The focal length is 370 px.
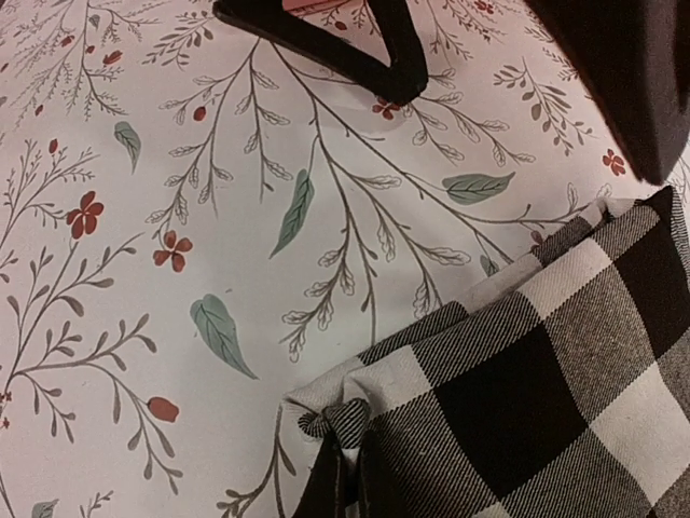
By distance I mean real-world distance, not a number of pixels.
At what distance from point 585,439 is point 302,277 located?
0.110m

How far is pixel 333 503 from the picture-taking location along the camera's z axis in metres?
0.061

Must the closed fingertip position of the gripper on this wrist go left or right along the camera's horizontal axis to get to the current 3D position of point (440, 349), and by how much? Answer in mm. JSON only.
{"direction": "right", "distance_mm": 26}

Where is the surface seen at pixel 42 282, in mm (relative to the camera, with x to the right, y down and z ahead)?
(-120, 10, 110)

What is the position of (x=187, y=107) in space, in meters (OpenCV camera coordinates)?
(-0.070, -0.065, 0.141)

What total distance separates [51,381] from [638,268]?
21.5 centimetres

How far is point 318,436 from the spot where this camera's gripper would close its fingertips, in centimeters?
1.3

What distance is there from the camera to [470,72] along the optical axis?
16.2cm

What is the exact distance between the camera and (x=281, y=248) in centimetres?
12.3

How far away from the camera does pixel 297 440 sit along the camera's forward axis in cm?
10.3

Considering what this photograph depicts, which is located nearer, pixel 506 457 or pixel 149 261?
pixel 506 457

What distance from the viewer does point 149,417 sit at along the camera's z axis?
0.329 ft

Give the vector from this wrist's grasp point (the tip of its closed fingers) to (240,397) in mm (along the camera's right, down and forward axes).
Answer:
(-34, -8, 13)

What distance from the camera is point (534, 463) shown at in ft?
0.295

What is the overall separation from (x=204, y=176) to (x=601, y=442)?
171 mm

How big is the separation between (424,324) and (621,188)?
132 millimetres

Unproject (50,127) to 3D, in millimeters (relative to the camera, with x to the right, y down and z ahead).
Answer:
(-148, -64, 134)

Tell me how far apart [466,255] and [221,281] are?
0.086 metres

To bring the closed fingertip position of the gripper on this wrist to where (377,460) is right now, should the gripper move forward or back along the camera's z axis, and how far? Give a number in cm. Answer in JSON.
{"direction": "back", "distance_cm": 1.8}

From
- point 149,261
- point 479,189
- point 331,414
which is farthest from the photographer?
point 479,189

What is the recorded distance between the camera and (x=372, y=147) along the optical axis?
14.0 cm

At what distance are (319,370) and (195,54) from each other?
0.516 feet

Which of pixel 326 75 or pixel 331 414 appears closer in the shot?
pixel 331 414

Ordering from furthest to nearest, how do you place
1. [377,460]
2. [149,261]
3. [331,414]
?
[149,261]
[331,414]
[377,460]

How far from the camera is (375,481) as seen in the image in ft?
0.220

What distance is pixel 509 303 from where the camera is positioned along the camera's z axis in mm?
106
